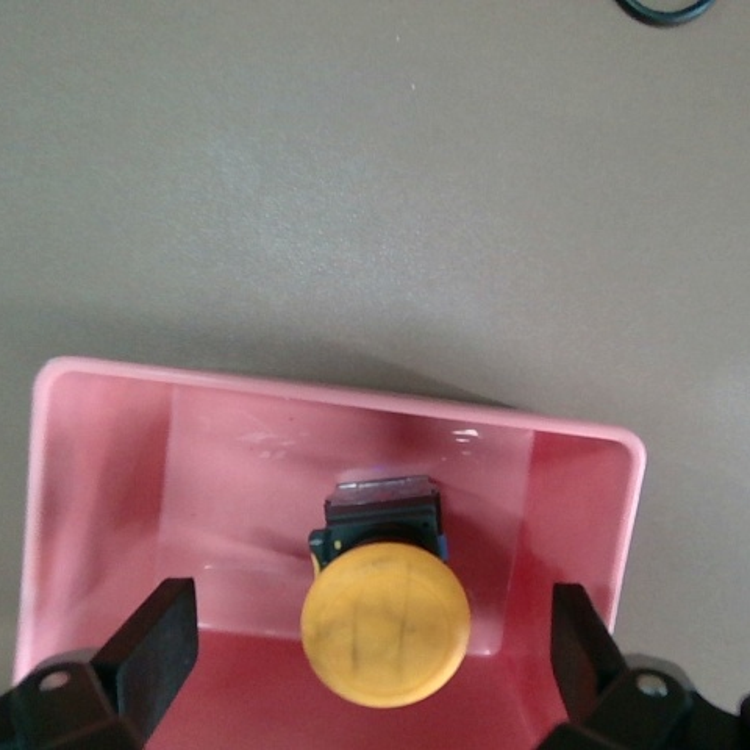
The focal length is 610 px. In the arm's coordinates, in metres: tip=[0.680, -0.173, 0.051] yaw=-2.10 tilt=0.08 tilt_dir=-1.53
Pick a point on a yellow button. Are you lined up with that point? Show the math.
Yellow button: at (386, 616)
Spot straight below the gripper: (379, 597)
Error right in the image ~ 0.001 m
Error up in the image ~ 0.008 m (measured parallel to the ground, though from here the point appears below the landing spot)
Image right, in the arm's axes = (cos(yaw), sin(yaw)) = (cos(-2.10), sin(-2.10)) = (-0.505, -0.863)
Image up, in the arm's axes = (-sin(yaw), cos(yaw)) = (0.863, -0.505)
Move = error right * image right + error up * image up = 0.001 * (-0.505, -0.863) + 0.008 * (0.863, -0.505) = (0.006, -0.005) m
Target = tip + move = (0.680, -0.173) + (0.006, -0.005) = (0.686, -0.178) m
Distance to move = sqrt(0.006**2 + (-0.005)**2) = 0.008 m
Lined up (within 0.02 m)? 0.008 < 0.02, so yes
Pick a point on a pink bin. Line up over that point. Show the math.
Pink bin: at (171, 472)
Spot straight below the gripper: (379, 597)
Error right in the image ~ -0.071 m
Error up in the image ~ 0.024 m
Image right, in the arm's axes = (cos(yaw), sin(yaw)) = (cos(-2.10), sin(-2.10)) = (-0.505, -0.863)
Image up, in the arm's axes = (-sin(yaw), cos(yaw)) = (0.863, -0.505)
Move = error right * image right + error up * image up = -0.071 * (-0.505, -0.863) + 0.024 * (0.863, -0.505) = (0.057, 0.049) m
Target = tip + move = (0.680, -0.173) + (0.057, 0.049) = (0.737, -0.124) m
Distance to move = sqrt(0.057**2 + 0.049**2) = 0.075 m
Already lined up (within 0.02 m)? 0.075 >= 0.02, so no
